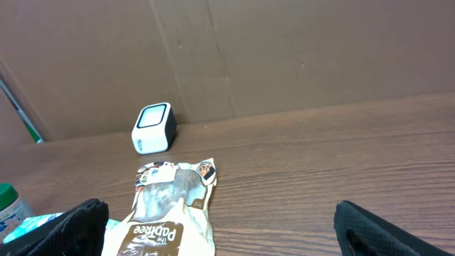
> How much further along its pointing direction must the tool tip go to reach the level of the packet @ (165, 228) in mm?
137
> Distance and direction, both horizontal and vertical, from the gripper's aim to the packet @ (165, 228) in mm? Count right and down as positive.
(-76, 164)
